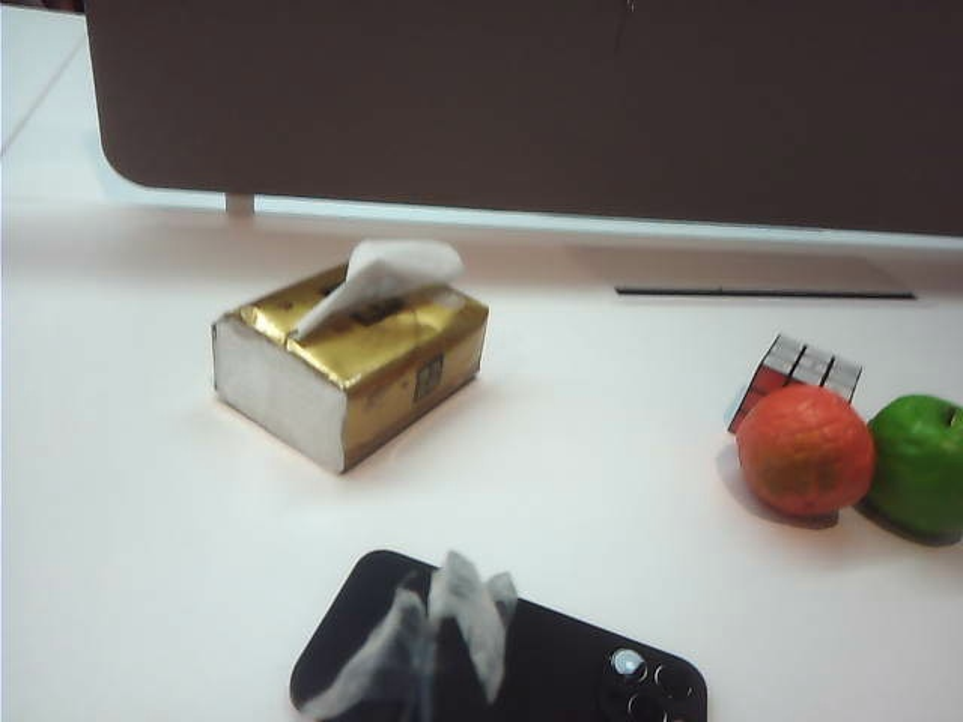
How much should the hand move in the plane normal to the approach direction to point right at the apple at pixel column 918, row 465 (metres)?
right 0.244m / down 0.157m
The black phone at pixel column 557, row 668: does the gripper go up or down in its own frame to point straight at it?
down
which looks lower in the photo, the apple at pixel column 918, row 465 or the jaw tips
the jaw tips
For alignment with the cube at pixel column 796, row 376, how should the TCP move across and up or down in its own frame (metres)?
right 0.197m / down 0.138m
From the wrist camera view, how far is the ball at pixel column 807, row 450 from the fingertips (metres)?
0.329m
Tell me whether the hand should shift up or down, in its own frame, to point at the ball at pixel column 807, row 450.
down
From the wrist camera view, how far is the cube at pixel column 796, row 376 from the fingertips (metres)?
0.393m
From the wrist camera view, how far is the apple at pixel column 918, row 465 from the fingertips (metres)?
0.381m
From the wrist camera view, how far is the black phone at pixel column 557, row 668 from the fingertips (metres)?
0.212m
